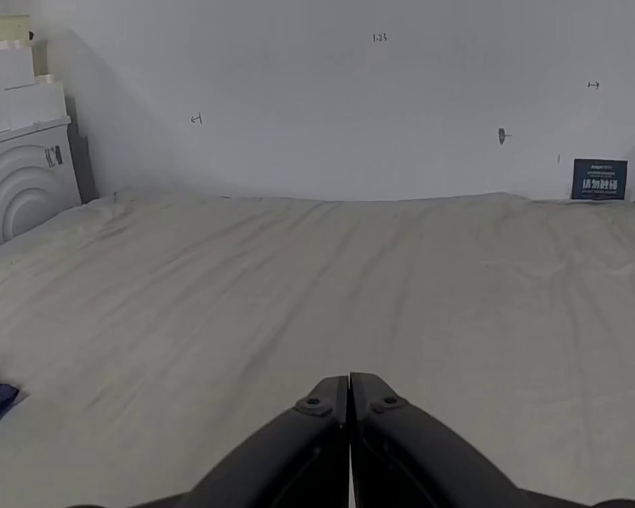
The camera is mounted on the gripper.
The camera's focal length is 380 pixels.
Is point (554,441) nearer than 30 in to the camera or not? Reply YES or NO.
YES
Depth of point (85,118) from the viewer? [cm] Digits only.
140.8
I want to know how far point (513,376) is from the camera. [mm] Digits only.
393
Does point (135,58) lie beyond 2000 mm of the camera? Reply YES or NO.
NO
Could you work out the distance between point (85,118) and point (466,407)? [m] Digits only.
1.734
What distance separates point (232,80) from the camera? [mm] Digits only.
1128
